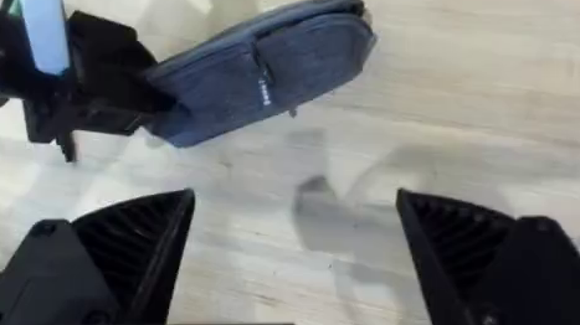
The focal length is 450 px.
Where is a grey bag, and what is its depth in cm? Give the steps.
Pixel: (281, 58)
Edge pixels: (174, 98), (370, 29)
Size in the image = √((370 - 174)² + (98 - 29)²) = 208 px
Real size ≈ 17.9 cm
Distance from the camera = focal length · real size / size in the image = 450 · 17.9 / 208 = 38.7 cm
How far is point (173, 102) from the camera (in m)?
0.397
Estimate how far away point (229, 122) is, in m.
0.426
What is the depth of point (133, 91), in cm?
35.3
